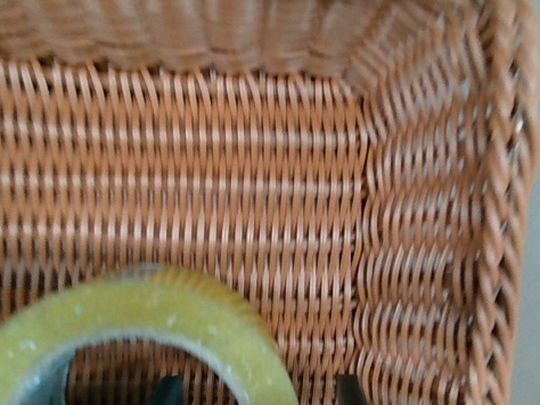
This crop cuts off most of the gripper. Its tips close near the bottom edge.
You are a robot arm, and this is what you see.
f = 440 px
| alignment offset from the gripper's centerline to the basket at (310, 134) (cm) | 2.0 right, 9.9 up |
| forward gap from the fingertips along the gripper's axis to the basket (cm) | 3.5 |
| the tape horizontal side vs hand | left |
